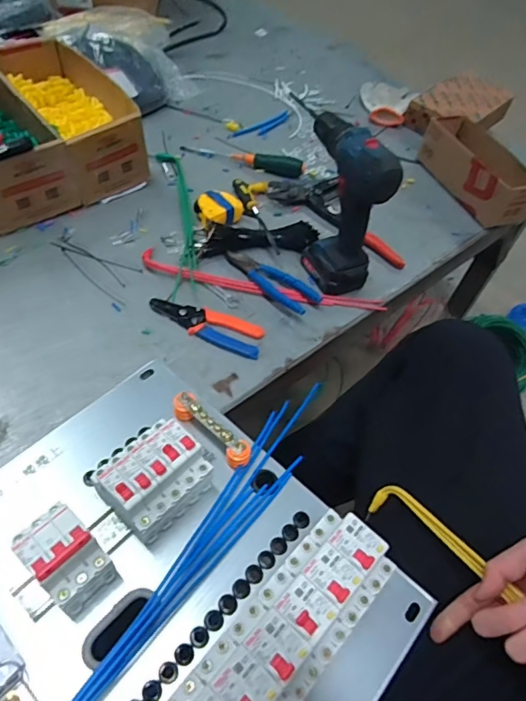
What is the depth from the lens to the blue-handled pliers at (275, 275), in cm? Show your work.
Edges: (225, 253), (317, 305)
True span across the line of sight ≈ 15.4 cm
Span in the image = √((317 - 225)² + (305 - 253)²) = 106 px
Focal length ≈ 500 px
Distance from the camera = focal length × true span / span in the image = 500 × 15.4 / 106 = 72.6 cm
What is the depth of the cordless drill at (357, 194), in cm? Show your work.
Edges: (326, 110), (339, 295)
True span across the line of sight ≈ 26.4 cm
Span in the image = √((339 - 326)² + (295 - 110)²) = 185 px
Distance from the camera = focal length × true span / span in the image = 500 × 26.4 / 185 = 71.4 cm
